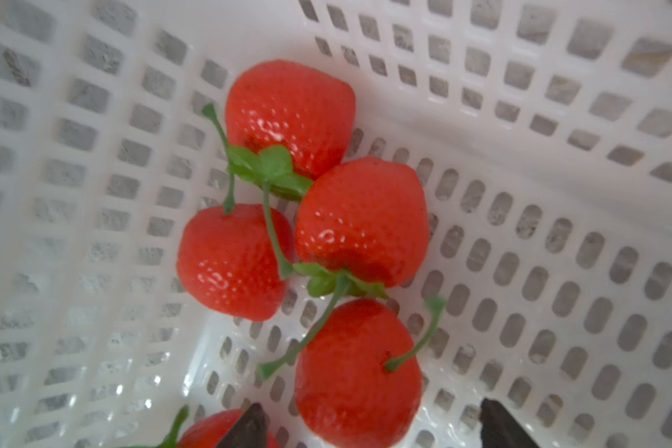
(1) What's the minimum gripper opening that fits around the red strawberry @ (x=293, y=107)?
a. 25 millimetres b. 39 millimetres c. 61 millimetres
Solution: a
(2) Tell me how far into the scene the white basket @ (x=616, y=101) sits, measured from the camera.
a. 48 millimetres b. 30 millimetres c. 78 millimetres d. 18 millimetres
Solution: c
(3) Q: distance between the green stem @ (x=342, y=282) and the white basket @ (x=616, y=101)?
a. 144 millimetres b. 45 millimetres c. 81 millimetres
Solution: c
